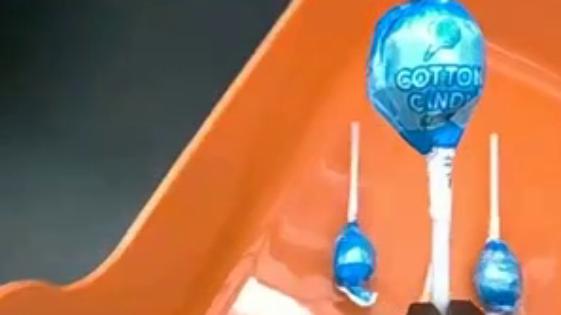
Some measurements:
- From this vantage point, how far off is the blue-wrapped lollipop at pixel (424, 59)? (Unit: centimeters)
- 9.7cm.
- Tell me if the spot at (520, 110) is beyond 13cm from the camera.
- yes
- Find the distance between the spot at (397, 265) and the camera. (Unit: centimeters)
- Roughly 25.7cm.
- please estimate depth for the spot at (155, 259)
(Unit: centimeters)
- Looks like 20.8cm.
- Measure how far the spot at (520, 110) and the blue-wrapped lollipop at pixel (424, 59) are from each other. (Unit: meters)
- 0.212m or so.
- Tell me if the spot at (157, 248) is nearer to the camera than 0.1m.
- no
